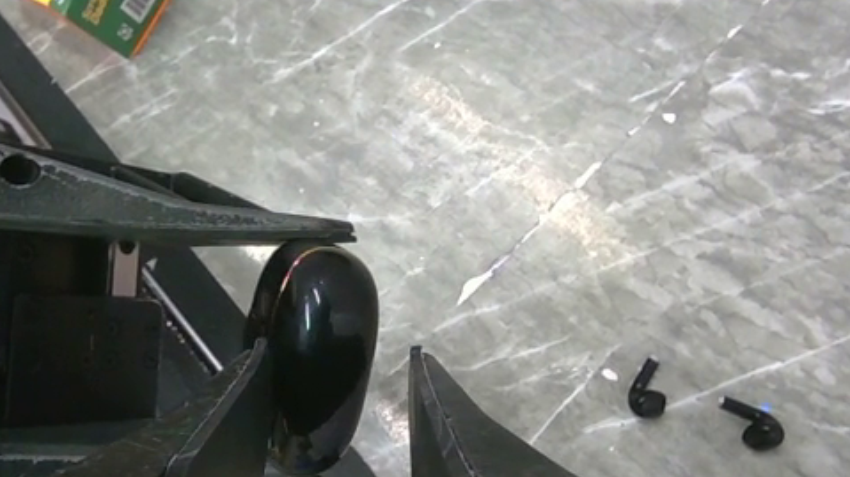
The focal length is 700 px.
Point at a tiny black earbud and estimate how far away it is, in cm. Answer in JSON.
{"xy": [646, 401], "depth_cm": 34.8}
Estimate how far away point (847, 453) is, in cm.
32.5
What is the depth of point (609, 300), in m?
0.37
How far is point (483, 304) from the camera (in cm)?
39.4
